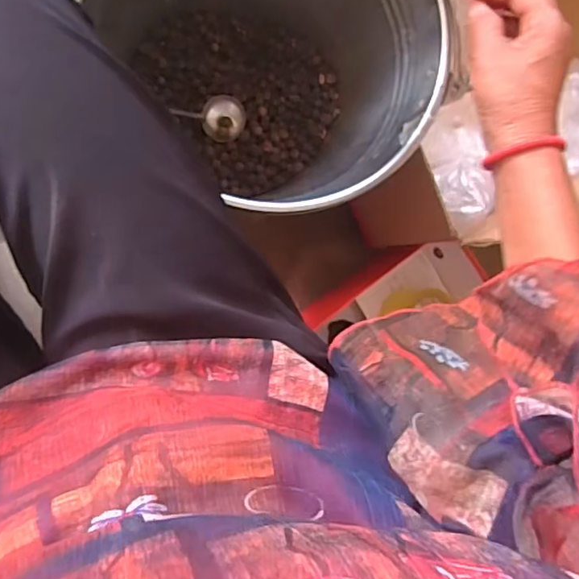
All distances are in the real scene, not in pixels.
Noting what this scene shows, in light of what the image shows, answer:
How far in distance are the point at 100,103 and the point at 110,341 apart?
0.490 ft

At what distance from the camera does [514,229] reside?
1.226 feet

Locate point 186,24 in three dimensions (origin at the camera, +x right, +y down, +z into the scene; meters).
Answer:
(-0.134, -0.345, 0.662)

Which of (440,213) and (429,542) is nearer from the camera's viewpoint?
(429,542)

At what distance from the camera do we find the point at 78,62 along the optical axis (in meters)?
0.303

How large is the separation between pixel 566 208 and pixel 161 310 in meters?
0.258

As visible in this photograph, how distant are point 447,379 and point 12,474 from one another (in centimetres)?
25.7

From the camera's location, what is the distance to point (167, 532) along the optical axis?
21.4 cm

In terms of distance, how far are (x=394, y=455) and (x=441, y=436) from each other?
32 mm

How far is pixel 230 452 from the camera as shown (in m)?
0.279

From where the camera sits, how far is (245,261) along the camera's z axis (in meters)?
0.380

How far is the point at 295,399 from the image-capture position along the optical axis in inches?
13.66

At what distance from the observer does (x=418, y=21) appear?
51.9 cm

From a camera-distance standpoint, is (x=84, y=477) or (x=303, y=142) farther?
(x=303, y=142)

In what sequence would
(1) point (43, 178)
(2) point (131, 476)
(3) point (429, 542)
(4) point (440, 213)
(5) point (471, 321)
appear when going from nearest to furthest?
(3) point (429, 542), (2) point (131, 476), (1) point (43, 178), (5) point (471, 321), (4) point (440, 213)

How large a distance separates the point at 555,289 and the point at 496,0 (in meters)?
0.213

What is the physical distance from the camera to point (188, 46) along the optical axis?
0.658m

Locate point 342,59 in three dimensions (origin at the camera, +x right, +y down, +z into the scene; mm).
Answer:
(62, -278, 640)

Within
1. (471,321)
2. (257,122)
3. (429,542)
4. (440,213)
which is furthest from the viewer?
(257,122)

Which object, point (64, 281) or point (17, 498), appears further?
point (64, 281)

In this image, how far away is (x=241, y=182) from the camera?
2.159ft

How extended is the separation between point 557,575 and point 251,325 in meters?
0.209

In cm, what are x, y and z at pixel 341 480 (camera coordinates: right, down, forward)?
(2.4, 9.2, 27.9)
